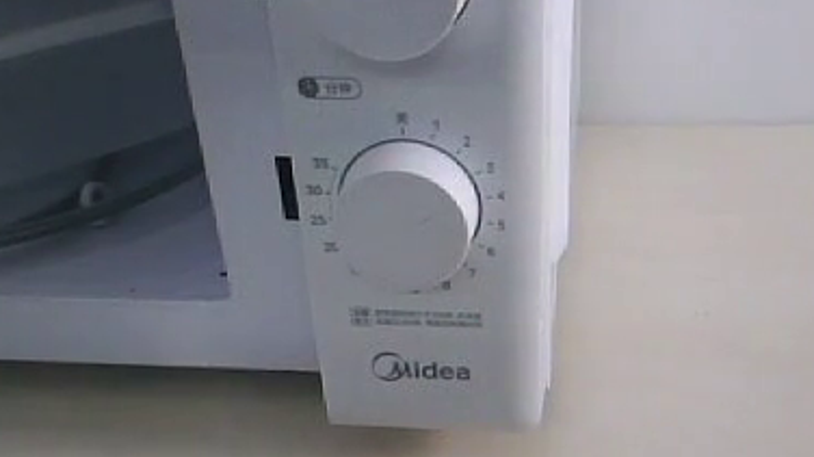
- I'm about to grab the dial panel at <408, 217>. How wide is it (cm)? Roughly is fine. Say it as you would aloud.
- four centimetres
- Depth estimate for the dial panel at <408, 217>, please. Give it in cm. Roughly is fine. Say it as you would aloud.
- thirty-two centimetres
